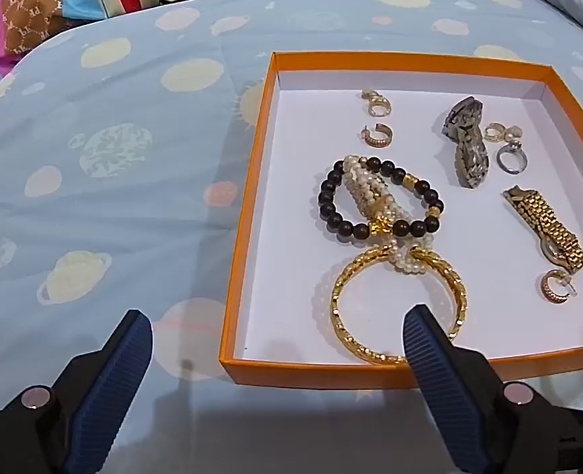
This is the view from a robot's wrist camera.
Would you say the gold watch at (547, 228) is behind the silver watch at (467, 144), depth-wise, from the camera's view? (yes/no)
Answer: no
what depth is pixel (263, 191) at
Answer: Close to 22 centimeters.
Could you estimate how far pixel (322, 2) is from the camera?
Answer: 37 centimeters from the camera.
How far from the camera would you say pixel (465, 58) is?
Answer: I'd say 25 centimeters.
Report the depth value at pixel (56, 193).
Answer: It's roughly 23 centimeters from the lens.
